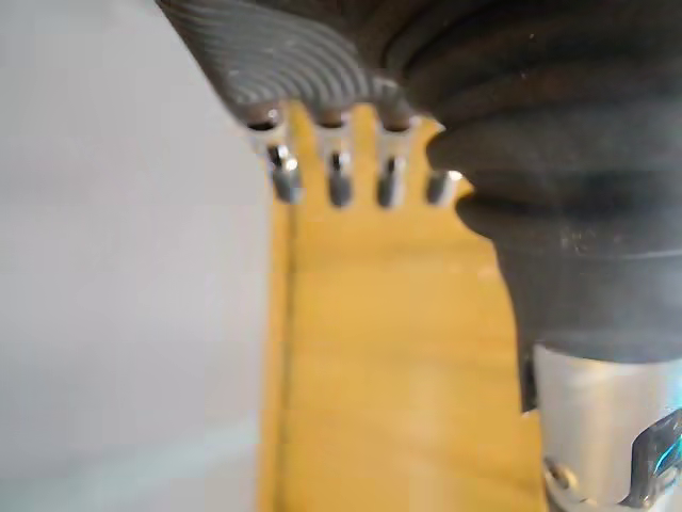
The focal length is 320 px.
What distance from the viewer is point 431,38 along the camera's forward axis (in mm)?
58

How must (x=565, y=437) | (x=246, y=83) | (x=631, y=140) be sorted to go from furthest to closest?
(x=246, y=83)
(x=565, y=437)
(x=631, y=140)

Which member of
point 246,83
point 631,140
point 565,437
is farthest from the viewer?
point 246,83

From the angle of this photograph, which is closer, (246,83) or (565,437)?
(565,437)

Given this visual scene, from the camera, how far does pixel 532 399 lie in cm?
7.1

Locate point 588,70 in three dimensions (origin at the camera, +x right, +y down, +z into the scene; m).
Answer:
(0.033, -0.027, 0.045)

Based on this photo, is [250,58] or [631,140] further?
[250,58]

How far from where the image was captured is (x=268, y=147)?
0.138 meters

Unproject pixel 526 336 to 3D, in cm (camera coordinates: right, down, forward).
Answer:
(3.7, 1.5, 6.9)

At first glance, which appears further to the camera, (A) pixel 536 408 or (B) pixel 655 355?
(A) pixel 536 408

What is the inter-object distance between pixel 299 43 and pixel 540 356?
9.1cm

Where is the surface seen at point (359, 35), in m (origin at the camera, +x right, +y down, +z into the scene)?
(0.002, -0.049, 0.069)

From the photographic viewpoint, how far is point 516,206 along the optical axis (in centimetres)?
6.1

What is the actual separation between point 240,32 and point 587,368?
10.5cm

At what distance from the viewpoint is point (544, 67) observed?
4.7 centimetres

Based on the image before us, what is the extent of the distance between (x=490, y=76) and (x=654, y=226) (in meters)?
0.033

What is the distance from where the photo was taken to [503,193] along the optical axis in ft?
0.205

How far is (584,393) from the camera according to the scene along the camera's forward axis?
0.207ft

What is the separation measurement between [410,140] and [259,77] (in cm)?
5.9

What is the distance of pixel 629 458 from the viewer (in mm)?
61

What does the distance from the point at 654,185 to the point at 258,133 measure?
0.425 feet

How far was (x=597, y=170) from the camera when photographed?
5.0 centimetres
